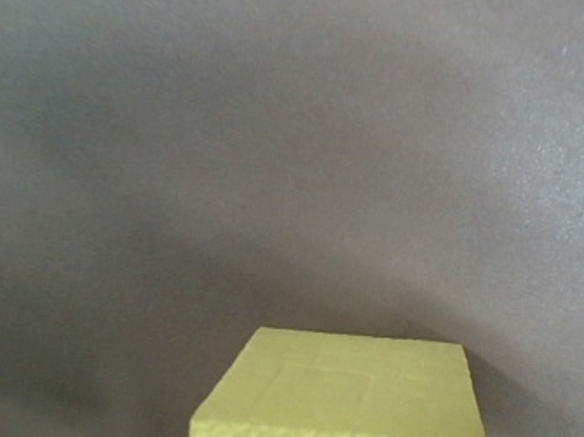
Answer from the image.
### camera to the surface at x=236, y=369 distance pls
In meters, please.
0.163 m.

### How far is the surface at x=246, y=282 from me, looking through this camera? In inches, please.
7.7 in.

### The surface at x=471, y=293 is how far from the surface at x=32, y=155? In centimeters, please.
13.0 cm.

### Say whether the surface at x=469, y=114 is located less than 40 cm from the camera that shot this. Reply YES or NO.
YES.

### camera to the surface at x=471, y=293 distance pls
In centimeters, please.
18.5 cm.

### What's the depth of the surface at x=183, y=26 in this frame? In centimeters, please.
19.0 cm.

